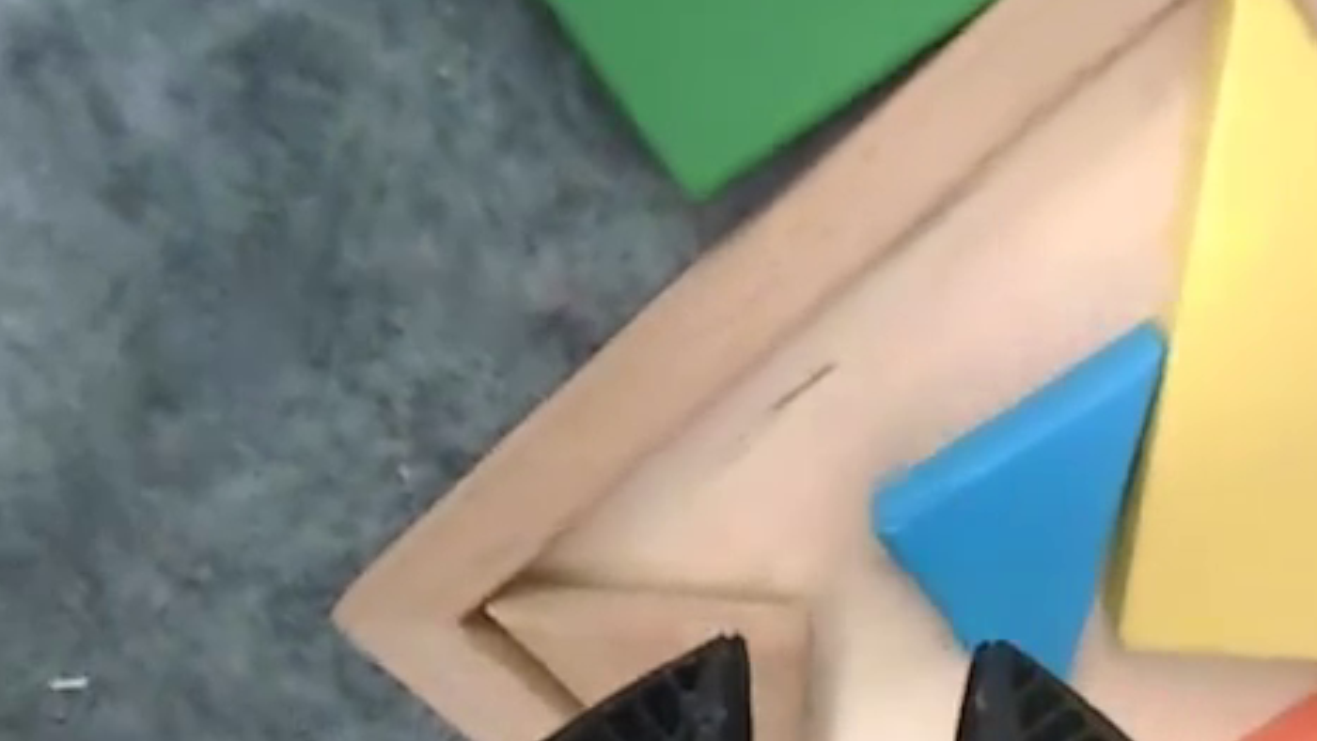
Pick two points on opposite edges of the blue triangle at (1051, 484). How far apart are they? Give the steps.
True size ≈ 2.0 cm
Endpoints: (937, 452), (1121, 504)
Size in pixels = √((1121 − 937)² + (504 − 452)²) = 191 px
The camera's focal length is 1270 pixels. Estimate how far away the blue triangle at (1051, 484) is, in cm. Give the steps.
Depth = focal length × true size / size in pixels = 1270 × 2.0 / 191 = 13.3 cm
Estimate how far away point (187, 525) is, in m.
0.142
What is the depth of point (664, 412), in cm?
13.2
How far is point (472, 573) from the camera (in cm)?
13.8
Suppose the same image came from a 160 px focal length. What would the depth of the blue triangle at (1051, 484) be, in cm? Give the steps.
Depth = focal length × true size / size in pixels = 160 × 2.0 / 191 = 1.7 cm
